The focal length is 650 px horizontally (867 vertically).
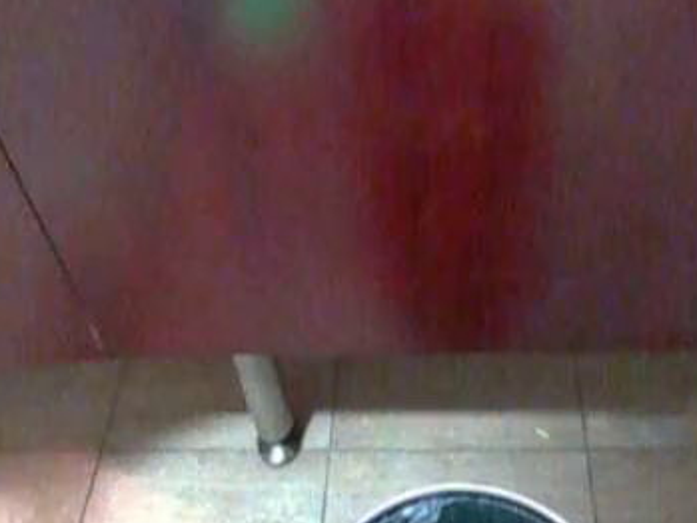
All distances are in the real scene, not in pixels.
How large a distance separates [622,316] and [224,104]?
1.156 feet

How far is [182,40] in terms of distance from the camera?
0.441 meters

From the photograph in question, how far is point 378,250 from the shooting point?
53.2cm

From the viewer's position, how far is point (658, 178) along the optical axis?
471 millimetres

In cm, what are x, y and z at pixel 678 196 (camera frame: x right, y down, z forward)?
(24.1, -3.5, 47.8)

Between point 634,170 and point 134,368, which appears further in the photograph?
point 134,368

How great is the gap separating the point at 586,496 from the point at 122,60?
1.893 feet

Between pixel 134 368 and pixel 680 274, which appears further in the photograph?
pixel 134 368

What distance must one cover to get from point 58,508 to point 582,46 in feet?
2.376

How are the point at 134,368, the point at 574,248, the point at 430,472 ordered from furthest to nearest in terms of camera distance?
the point at 134,368, the point at 430,472, the point at 574,248

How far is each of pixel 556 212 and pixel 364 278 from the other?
0.522 feet

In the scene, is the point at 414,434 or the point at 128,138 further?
the point at 414,434

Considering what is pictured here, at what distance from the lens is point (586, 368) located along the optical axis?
79.6 cm

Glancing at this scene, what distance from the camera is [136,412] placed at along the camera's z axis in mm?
863

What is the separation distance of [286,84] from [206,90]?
0.187ft

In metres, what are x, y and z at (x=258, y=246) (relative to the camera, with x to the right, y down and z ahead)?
(-0.075, -0.009, 0.542)

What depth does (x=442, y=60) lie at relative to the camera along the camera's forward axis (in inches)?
17.11

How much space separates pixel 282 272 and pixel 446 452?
31.7 centimetres

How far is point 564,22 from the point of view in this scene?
41.3 cm

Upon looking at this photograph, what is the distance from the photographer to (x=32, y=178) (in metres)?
0.520

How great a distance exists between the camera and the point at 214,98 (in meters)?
0.465

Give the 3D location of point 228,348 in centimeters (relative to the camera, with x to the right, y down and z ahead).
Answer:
(-11.6, 6.3, 62.3)

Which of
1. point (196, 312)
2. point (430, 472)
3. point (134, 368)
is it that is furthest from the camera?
point (134, 368)
